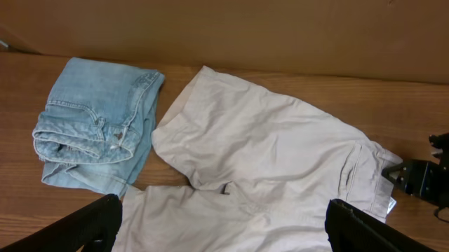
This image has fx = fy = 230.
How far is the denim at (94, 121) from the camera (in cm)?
49.6
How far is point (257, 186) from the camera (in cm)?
49.5
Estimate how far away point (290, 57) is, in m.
0.528
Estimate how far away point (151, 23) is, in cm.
43.2
